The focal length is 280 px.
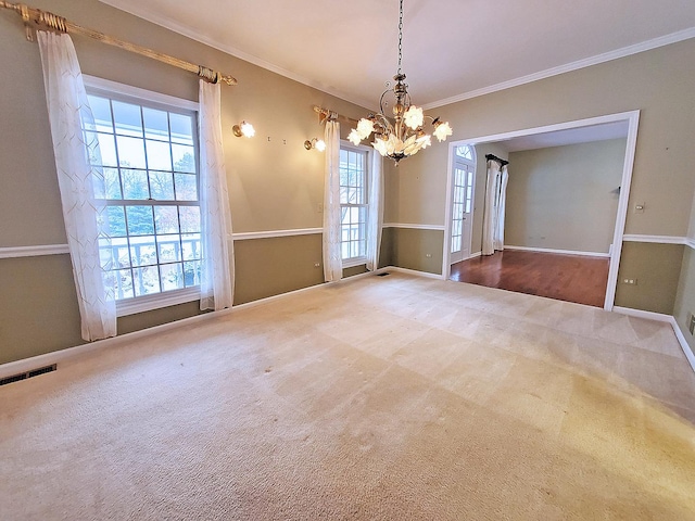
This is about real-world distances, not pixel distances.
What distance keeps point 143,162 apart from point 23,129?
759 millimetres

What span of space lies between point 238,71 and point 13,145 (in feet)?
6.89

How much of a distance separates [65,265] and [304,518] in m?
2.70

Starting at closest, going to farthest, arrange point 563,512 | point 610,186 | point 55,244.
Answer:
1. point 563,512
2. point 55,244
3. point 610,186

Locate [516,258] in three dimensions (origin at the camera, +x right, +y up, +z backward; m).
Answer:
(4.21, 0.04, -7.09)

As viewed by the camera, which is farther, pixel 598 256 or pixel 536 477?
pixel 598 256

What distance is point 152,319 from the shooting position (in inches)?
114

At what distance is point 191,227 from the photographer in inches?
122

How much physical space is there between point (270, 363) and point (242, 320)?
103 cm

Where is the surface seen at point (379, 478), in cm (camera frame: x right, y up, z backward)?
(15, -105, -137)

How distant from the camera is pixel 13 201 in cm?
215

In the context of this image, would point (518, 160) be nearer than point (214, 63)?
No

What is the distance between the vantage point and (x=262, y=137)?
3.47m

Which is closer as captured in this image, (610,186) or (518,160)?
(610,186)

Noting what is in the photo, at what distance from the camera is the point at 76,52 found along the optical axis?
2.29 m

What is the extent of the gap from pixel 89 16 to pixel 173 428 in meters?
3.24

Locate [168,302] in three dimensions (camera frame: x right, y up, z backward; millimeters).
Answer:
(-1864, -436, -2969)

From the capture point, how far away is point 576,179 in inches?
295

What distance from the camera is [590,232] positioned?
7430mm

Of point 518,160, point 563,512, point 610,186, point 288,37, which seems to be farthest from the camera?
point 518,160

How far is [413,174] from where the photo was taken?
5234 mm

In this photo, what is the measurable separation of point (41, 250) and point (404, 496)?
3092 mm

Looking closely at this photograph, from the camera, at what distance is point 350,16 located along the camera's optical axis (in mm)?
2576
